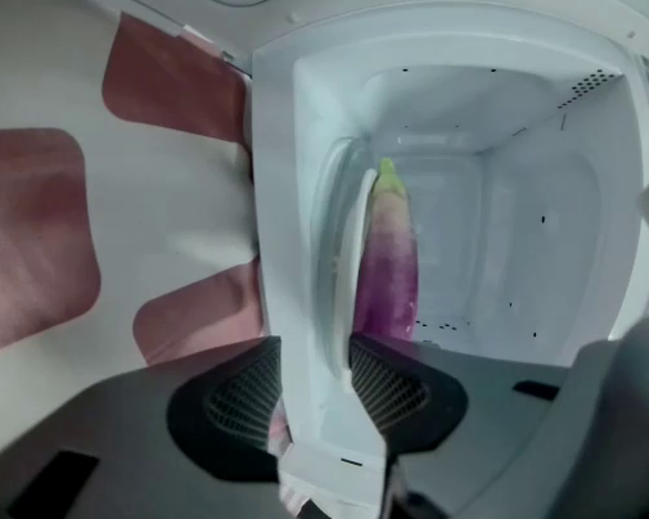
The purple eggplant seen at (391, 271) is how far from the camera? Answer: 13.0cm
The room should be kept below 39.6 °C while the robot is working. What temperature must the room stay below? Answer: The room must stay below 39.6 °C.
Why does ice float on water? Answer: Ice floats because it is less dense than liquid water.
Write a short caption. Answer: A black-fingered gripper reaches toward an eggplant inside a white microwave.
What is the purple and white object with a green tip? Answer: An eggplant, possibly a toy.
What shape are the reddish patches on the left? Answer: They look like squares or rectangles with rounded corners.
